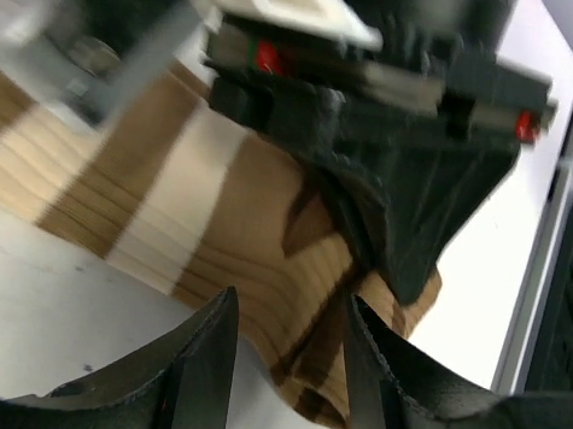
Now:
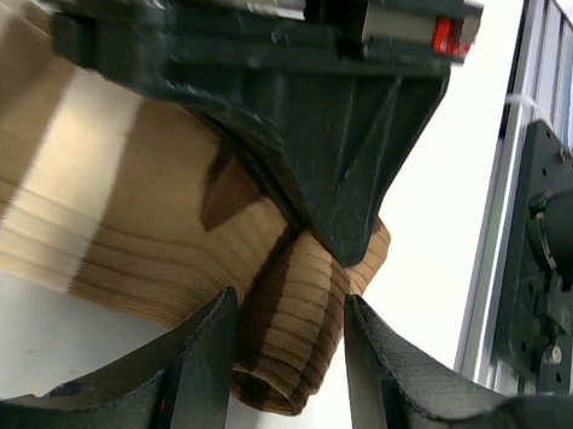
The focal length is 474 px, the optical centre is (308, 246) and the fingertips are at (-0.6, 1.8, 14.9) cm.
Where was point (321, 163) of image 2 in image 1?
[404, 216]
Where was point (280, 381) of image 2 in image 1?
[338, 397]
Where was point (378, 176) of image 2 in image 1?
[442, 230]
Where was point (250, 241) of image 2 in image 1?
[320, 271]
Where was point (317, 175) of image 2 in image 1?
[399, 226]
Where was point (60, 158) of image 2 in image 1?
[175, 181]
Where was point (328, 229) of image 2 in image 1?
[397, 272]
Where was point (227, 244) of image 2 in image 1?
[302, 270]
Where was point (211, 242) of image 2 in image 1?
[289, 267]
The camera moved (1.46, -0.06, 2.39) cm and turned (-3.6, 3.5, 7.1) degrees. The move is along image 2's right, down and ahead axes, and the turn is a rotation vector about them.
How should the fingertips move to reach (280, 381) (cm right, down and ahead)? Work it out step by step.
In image 1: (338, 397)
Lens distortion: small
Without the rotation = (338, 397) rotated by (3.6, -3.5, -7.1) degrees = (325, 361)
Shift in x = 325 - 280 = 45 px
Pixels from centre = 325 - 308 = 17 px
Depth = (focal length · move right - pixels from centre · move ahead) / shift = (474 · 1.46 - 17 · 2.39) / 45 = (692.04 - 40.63) / 45 = 651.41 / 45 = 14.5 cm
Right of the camera = (x - centre x) · depth / focal length = (280 - 308) · 14.5 / 474 = -0.9 cm
Down from the camera = (y - centre y) · depth / focal length = (381 - 246) · 14.5 / 474 = 4.1 cm
Offset = (right, down, depth) - fingertips = (-0.9, 4.1, 14.5) - (-0.6, 1.8, 14.9) = (-0.3, 2.3, -0.4) cm
Between the fingers? maybe
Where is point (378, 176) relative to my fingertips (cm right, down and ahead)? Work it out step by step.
In image 1: (442, 230)
Lens distortion: small
Without the rotation = (442, 230) rotated by (3.6, -3.5, -7.1) degrees = (407, 186)
Shift in x = 407 - 378 = 29 px
Pixels from centre = 407 - 308 = 99 px
Depth = (focal length · move right - pixels from centre · move ahead) / shift = (474 · 1.46 - 99 · 2.39) / 29 = (692.04 - 236.61) / 29 = 455.43 / 29 = 15.7 cm
Right of the camera = (x - centre x) · depth / focal length = (378 - 308) · 15.7 / 474 = 2.3 cm
Down from the camera = (y - centre y) · depth / focal length = (176 - 246) · 15.7 / 474 = -2.3 cm
Offset = (right, down, depth) - fingertips = (2.3, -2.3, 15.7) - (-0.6, 1.8, 14.9) = (2.9, -4.1, 0.8) cm
Between the fingers? no
